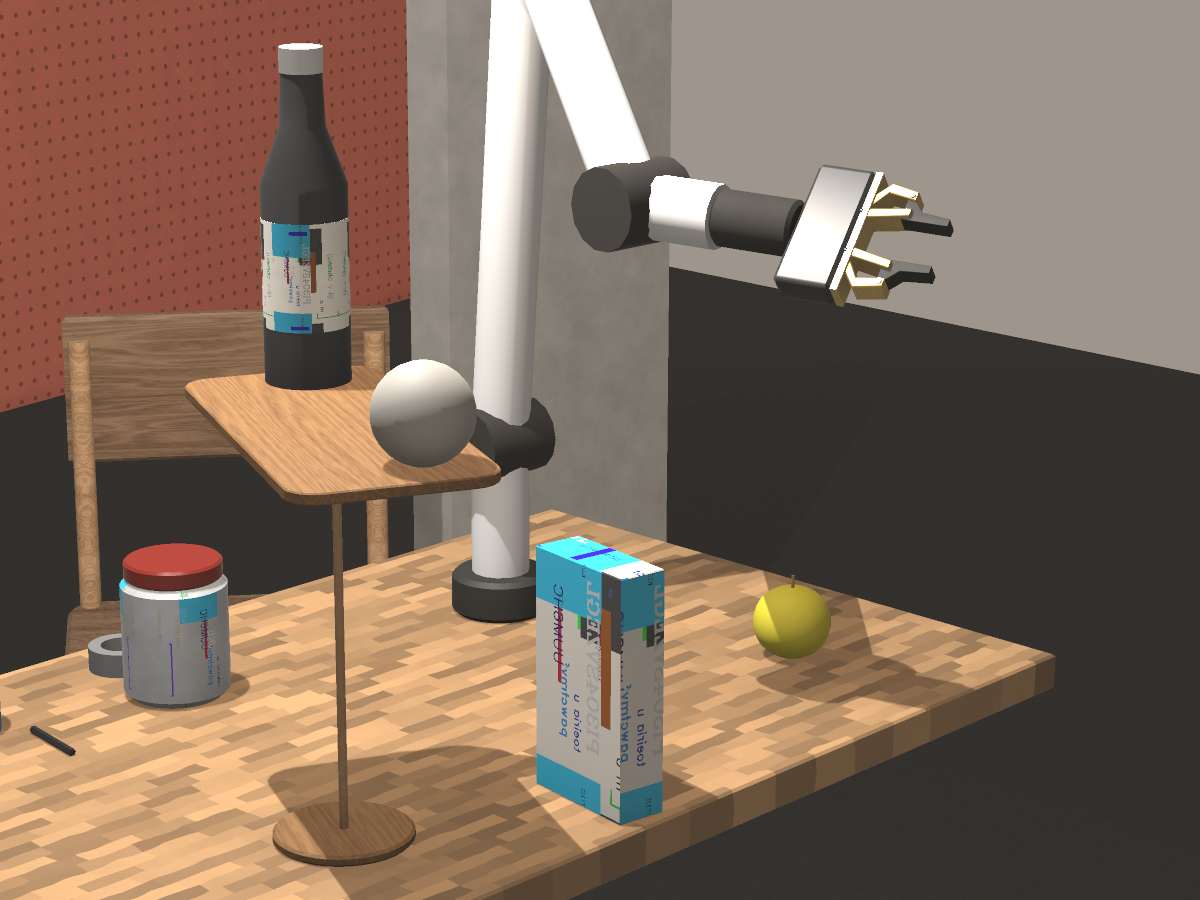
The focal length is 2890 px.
So how long's the bottle at column 304, row 236? Tell me briefly.
Answer:
23 centimeters.
need width of the jar
Tell me briefly.
Answer:
Approximately 8 centimeters.
Find the true width of the ball. Tell me briefly.
Answer:
Roughly 6 centimeters.
How big is the jar along its longest side? Tell me briefly.
Answer:
I'd put the jar at 13 centimeters.
